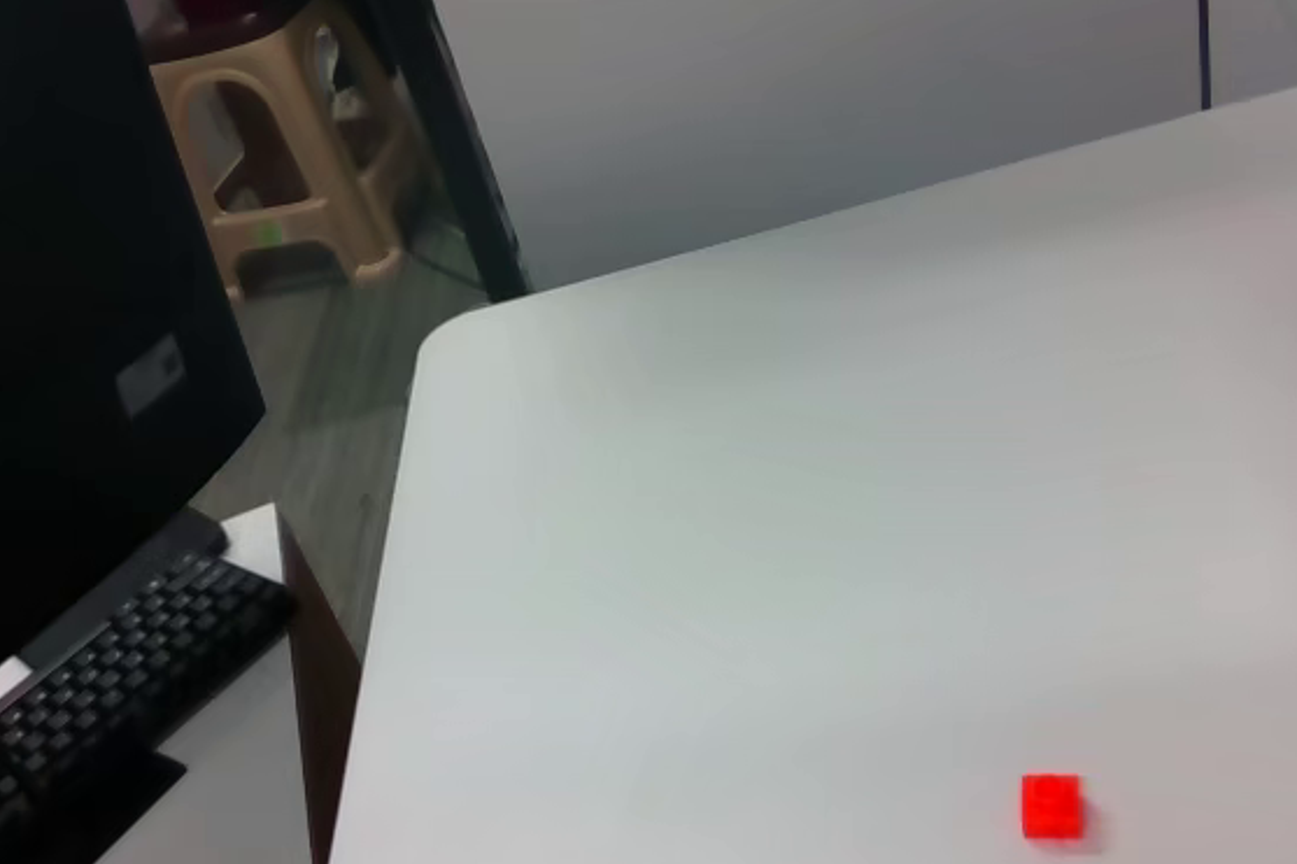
<question>Find the depth of the red block. (Unit: centimetres) A rough figure will do. Number only.</question>
<answer>39</answer>
